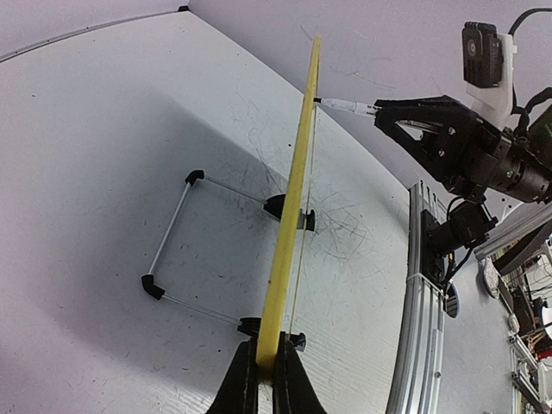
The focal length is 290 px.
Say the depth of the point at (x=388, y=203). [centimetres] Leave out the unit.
57.1

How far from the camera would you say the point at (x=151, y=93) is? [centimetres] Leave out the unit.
38.5

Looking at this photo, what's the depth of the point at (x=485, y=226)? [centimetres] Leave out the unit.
42.9

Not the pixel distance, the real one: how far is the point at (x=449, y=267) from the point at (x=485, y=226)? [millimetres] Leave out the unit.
130

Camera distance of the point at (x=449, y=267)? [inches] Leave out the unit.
20.4

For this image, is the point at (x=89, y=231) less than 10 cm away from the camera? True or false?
false

